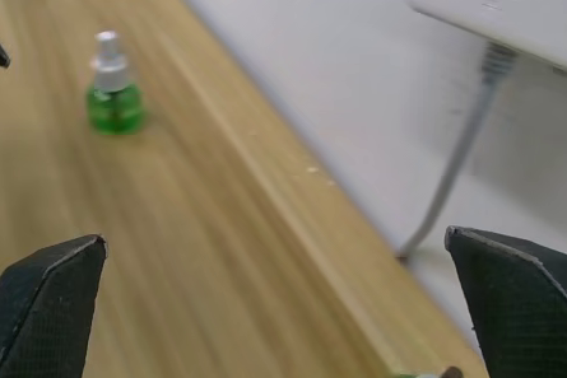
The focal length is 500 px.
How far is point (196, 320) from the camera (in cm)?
28.2
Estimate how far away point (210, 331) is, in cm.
27.9
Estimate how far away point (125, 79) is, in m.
0.374
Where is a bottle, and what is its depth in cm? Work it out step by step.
Pixel: (114, 97)
Edge pixels: (103, 33), (119, 132)
Apparent span = √((119 - 103)² + (132 - 33)²) = 100 px
True span ≈ 7.6 cm
Depth = focal length × true span / apparent span = 500 × 7.6 / 100 = 38.0 cm
